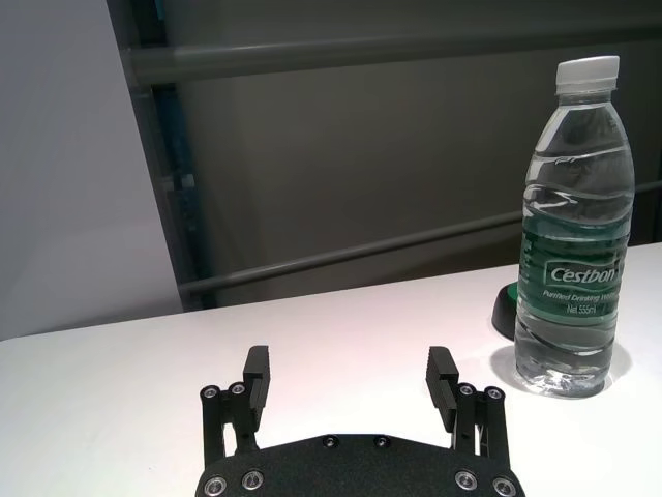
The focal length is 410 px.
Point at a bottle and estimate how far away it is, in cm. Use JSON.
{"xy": [580, 176], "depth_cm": 24.5}
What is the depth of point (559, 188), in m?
0.253
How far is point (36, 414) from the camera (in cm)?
33.8
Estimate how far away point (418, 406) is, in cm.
29.8
